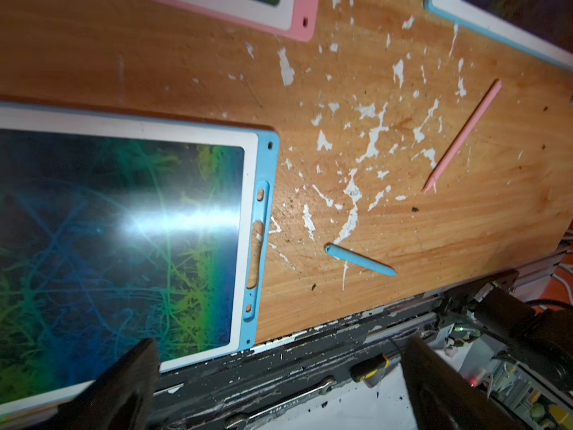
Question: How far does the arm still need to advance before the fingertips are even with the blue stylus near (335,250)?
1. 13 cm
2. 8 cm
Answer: 1.

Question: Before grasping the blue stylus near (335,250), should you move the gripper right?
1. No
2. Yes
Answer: 2.

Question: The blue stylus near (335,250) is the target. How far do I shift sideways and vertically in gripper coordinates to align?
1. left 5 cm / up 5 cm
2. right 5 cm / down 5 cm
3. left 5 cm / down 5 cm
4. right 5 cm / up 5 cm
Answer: 2.

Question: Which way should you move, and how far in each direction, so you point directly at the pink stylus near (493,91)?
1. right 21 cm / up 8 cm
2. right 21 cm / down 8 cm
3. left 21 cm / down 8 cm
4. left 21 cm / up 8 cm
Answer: 1.

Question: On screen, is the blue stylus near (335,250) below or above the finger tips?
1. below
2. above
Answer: 2.

